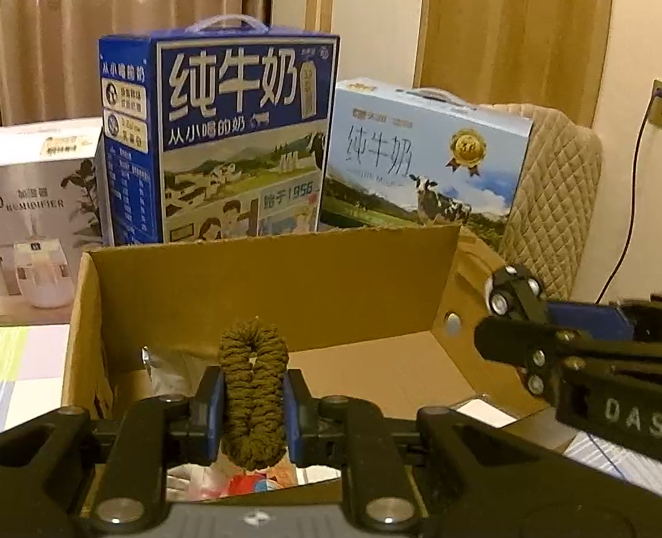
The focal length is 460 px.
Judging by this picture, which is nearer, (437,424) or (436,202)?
(437,424)

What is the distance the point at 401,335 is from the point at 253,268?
186 mm

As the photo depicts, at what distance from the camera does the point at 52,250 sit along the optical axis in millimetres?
359

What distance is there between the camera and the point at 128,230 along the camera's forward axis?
0.389 m

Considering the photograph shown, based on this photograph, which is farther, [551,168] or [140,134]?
[551,168]

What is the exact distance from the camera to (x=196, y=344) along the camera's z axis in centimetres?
37.9

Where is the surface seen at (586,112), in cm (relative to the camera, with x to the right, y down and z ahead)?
(56.0, -32.5, 83.8)

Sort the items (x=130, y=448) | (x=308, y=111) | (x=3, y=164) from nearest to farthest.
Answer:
(x=130, y=448), (x=3, y=164), (x=308, y=111)

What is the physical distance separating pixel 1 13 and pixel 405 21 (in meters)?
1.070

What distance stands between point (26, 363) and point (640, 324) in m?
0.460

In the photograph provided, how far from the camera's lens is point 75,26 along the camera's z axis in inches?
40.23

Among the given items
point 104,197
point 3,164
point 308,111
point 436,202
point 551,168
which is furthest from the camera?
point 551,168

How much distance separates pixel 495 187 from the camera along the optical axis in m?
0.530

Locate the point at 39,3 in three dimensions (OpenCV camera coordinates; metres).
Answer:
(-0.797, -0.772, 0.955)

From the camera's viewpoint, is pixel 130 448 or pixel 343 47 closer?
pixel 130 448

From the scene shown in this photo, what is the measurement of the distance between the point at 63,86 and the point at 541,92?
4.067 feet

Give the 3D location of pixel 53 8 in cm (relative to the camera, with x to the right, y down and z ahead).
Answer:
(-75.1, -75.0, 97.6)

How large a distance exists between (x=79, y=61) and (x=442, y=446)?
139.1cm

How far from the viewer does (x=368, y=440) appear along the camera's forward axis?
85 millimetres

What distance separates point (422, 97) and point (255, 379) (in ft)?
1.713

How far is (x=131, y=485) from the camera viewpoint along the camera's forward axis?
63mm

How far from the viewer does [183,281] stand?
34.1 centimetres

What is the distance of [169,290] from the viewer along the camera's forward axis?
34.0 cm
